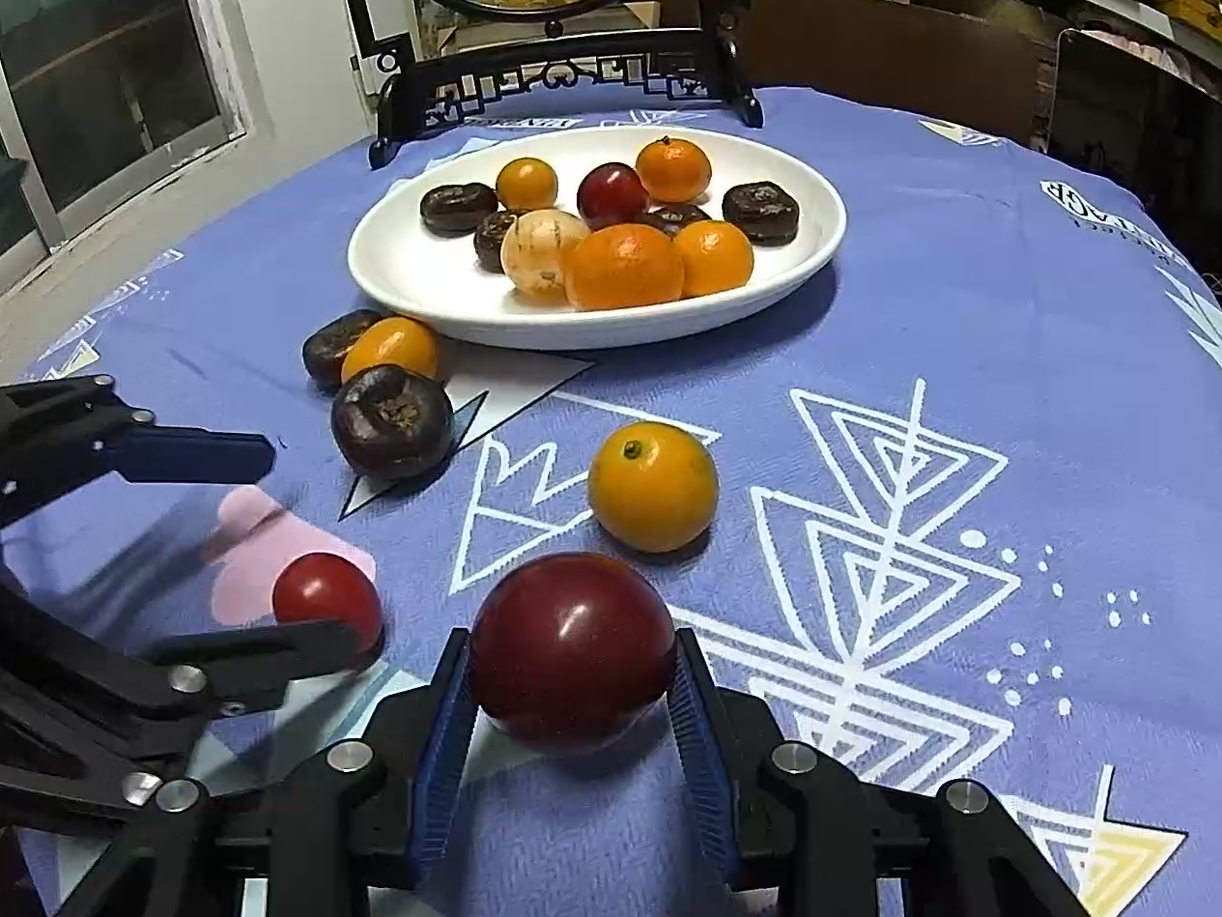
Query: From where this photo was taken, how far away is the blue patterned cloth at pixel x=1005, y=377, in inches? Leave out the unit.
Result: 7.8
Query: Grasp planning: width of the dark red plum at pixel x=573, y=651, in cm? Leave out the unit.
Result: 3.7
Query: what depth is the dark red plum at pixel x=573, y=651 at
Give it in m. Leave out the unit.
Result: 0.097
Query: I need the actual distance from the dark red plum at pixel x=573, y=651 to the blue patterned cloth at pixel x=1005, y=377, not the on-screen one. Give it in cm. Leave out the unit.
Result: 22.2
